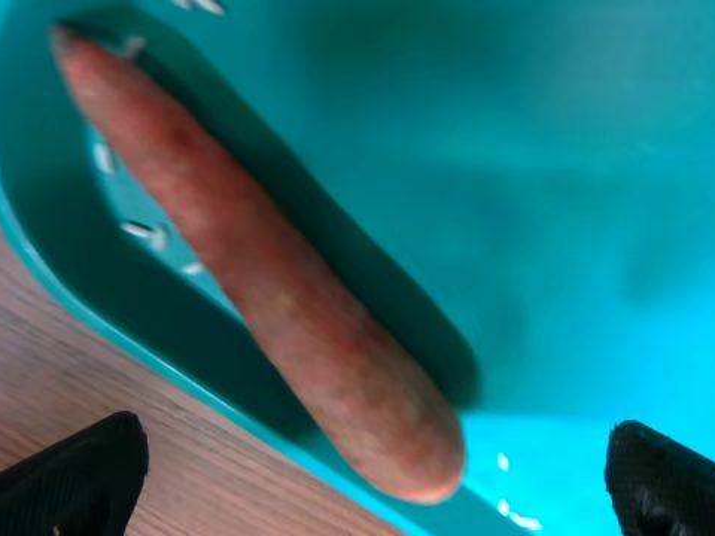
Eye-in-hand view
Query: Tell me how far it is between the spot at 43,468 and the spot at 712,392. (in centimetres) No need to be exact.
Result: 15 centimetres
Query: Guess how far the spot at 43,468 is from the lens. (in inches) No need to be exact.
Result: 3 inches
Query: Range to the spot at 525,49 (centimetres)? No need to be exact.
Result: 9 centimetres
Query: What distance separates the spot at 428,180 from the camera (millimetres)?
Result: 104 millimetres
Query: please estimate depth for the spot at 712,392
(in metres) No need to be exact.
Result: 0.13 metres
